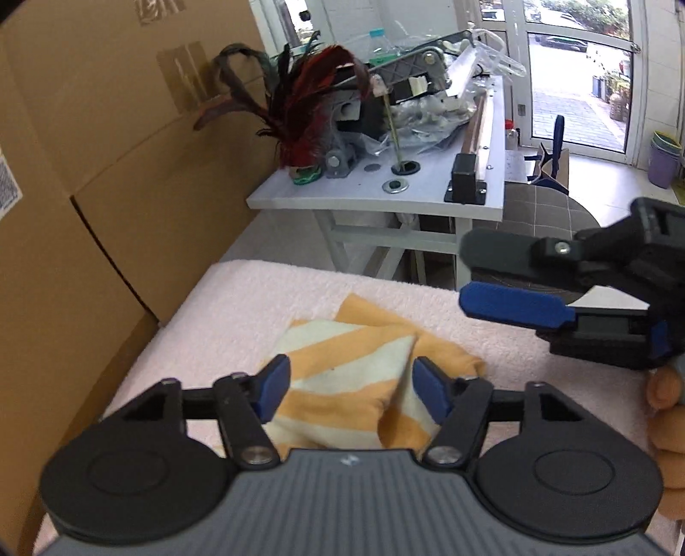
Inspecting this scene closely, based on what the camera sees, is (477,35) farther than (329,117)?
Yes

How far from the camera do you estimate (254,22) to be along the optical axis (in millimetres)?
303

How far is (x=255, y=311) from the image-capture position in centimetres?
24.4

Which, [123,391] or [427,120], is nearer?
[123,391]

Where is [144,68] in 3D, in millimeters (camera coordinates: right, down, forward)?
(-190, -196, 192)

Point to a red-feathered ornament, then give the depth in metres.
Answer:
[309,122], 0.303 metres

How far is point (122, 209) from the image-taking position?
215mm

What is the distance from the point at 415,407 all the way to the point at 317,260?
16.54 inches

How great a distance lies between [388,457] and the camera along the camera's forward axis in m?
0.06

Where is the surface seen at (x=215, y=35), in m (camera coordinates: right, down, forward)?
(-0.156, -0.284, 0.254)

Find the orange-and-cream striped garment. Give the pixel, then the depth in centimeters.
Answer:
(355,367), 17.5 centimeters

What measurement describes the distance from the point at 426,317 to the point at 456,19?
0.80m

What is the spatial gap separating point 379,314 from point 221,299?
14.6cm

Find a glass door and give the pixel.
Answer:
(573, 63)

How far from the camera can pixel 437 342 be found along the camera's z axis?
7.01 inches

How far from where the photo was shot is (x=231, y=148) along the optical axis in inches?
12.84

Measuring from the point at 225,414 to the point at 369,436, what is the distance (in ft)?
0.28

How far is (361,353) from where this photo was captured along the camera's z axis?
18.2cm

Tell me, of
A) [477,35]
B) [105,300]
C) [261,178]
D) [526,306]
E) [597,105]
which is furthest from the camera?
[597,105]

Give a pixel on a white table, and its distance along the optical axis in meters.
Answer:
[377, 195], 0.305 meters

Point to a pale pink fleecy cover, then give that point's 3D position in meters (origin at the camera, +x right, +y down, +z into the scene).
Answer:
(265,294), at (-0.071, 0.008, 0.254)

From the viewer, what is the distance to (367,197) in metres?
0.31
